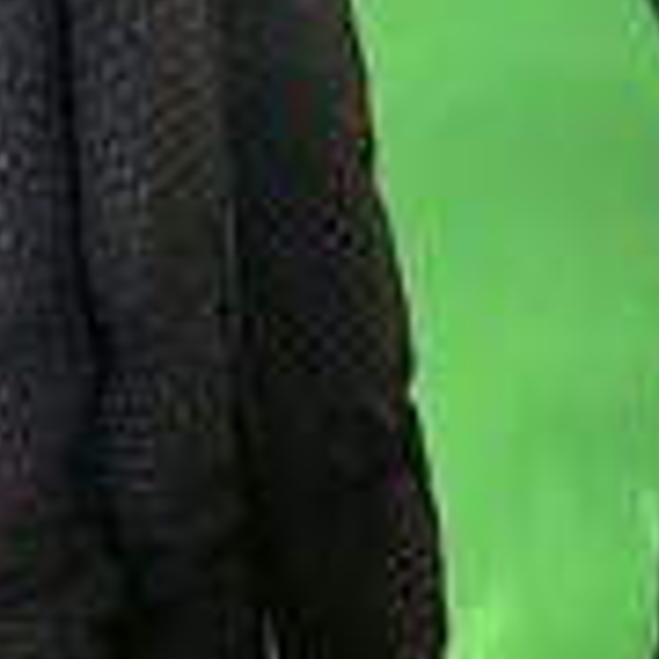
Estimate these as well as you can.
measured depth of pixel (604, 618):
1.34 m
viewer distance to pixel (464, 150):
1.37 m
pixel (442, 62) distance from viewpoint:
1.38 m
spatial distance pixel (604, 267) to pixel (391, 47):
0.37 m
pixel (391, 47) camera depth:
1.38 m
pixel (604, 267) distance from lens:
1.37 m
